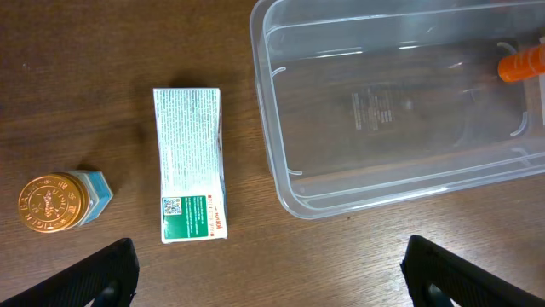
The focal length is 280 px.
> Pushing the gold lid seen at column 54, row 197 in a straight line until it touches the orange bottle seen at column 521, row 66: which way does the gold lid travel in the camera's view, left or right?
right
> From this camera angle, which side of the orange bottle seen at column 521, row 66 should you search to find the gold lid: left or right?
left
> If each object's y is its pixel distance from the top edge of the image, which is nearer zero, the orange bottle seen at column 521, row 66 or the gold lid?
the orange bottle
